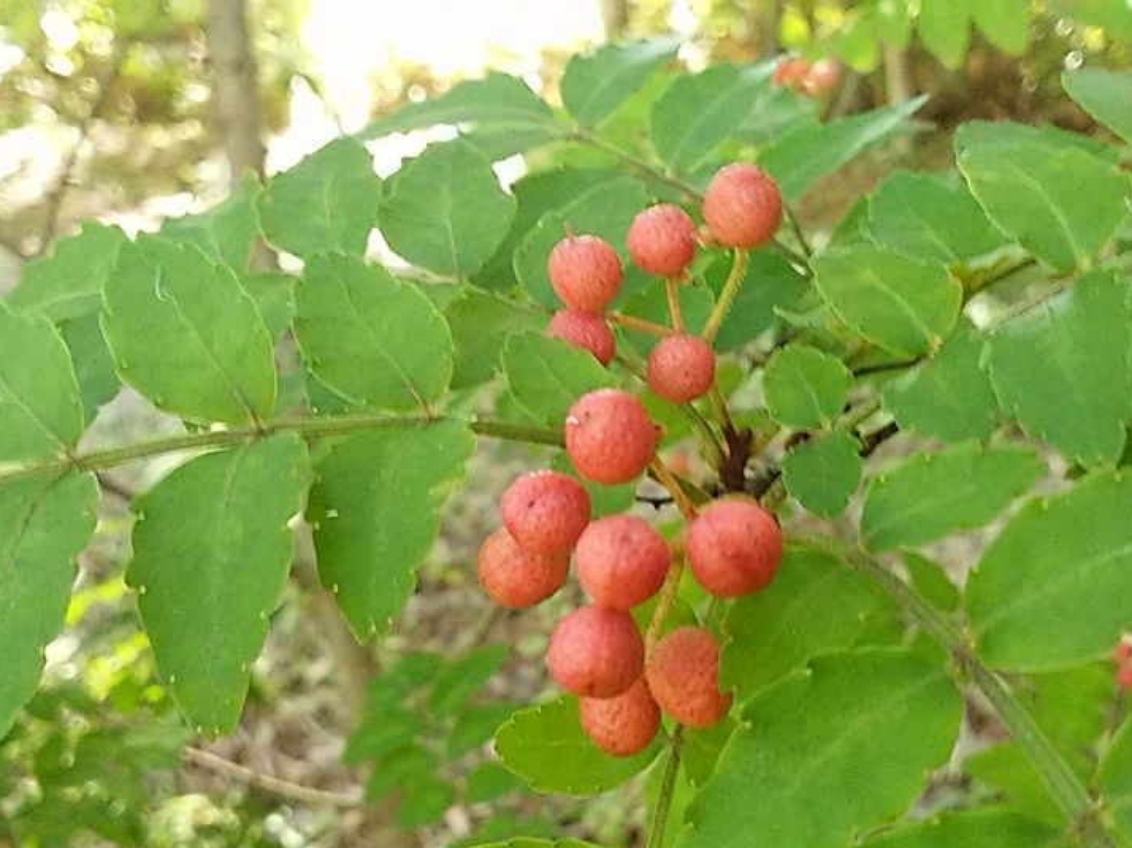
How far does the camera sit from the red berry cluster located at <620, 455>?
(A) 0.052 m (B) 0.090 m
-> (B)
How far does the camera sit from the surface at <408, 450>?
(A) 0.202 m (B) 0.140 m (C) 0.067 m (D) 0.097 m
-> (D)
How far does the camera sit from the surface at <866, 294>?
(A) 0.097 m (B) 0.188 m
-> (A)
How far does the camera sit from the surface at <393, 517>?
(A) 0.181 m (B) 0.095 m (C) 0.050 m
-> (B)
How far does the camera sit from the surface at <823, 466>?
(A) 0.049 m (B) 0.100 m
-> (B)
